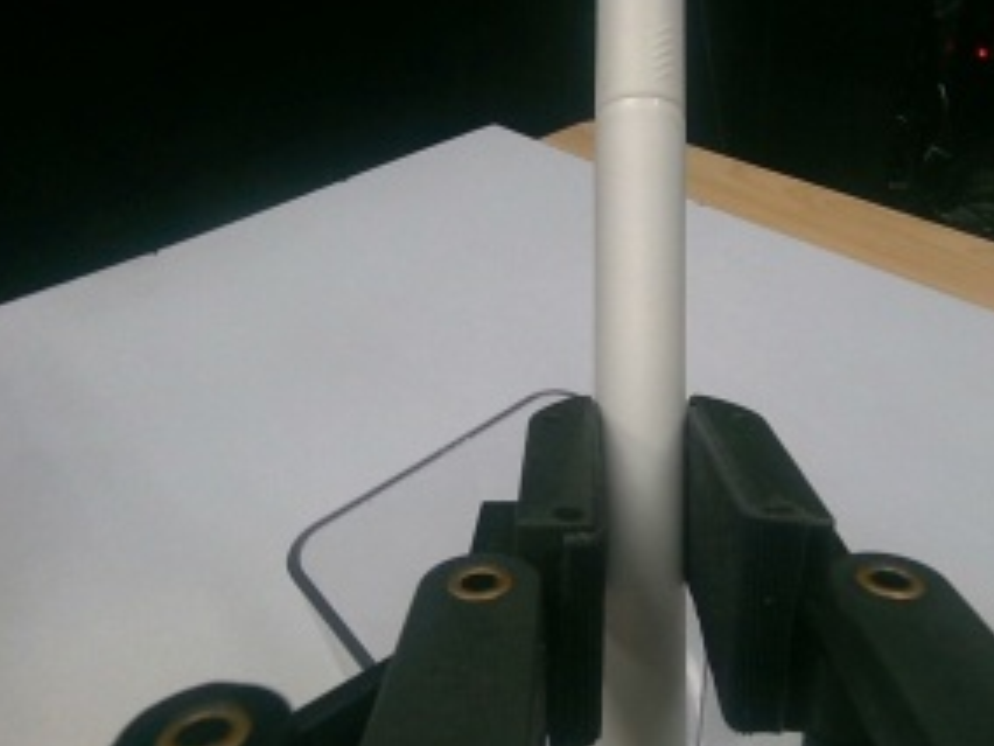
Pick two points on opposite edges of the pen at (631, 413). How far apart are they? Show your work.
Actual span: about 1.0 cm
Edge pixels: (600, 413), (684, 413)
Span in pixels = 684 - 600 = 84 px
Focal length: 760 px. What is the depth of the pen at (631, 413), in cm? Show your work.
Distance = focal length * actual span / span in pixels = 760 * 1.0 / 84 = 9.0 cm
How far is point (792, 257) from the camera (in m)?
0.390
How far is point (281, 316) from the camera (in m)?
0.379
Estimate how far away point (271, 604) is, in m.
0.244
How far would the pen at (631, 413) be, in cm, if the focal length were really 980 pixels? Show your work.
Distance = focal length * actual span / span in pixels = 980 * 1.0 / 84 = 11.7 cm
